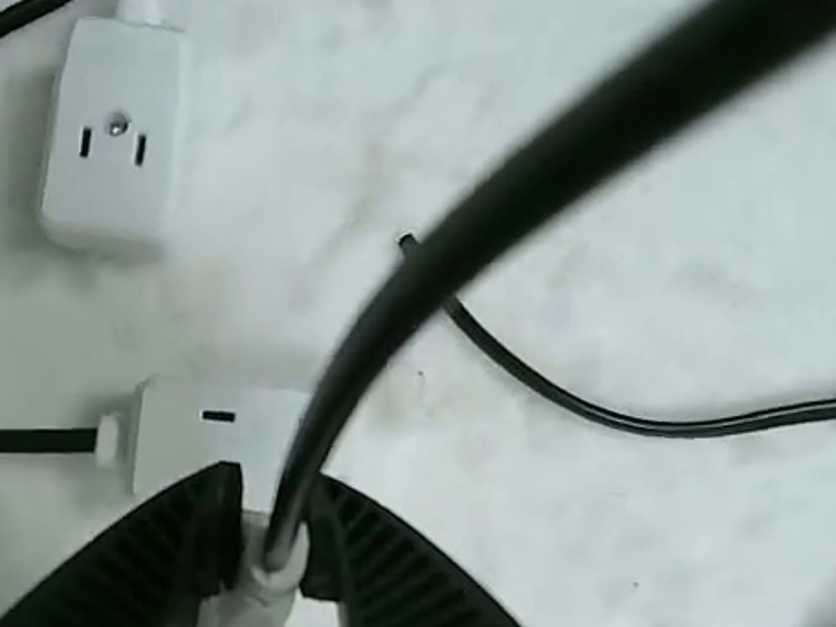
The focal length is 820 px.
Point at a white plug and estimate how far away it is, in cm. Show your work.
Position in the image: (118, 121)
Opposite edges: (54, 114), (181, 133)
Size in the image = sqrt((181 - 54)^2 + (133 - 114)^2) = 128 px
Actual size ≈ 2.8 cm
Depth = focal length * actual size / size in the image = 820 * 2.8 / 128 = 17.9 cm
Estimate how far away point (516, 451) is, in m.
0.198
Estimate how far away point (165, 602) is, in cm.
10.2
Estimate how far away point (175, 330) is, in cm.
19.7
